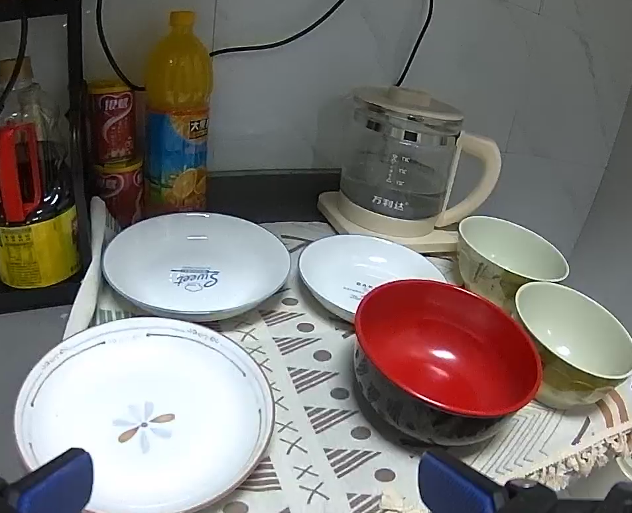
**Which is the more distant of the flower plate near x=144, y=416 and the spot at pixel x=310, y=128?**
spot at pixel x=310, y=128

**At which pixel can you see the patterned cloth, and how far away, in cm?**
x=316, y=423, 39.1 cm

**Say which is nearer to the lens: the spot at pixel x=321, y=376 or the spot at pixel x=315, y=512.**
spot at pixel x=315, y=512

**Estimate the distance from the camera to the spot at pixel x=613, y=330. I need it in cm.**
47.0

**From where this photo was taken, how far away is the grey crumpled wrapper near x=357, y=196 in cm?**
Grey crumpled wrapper not found

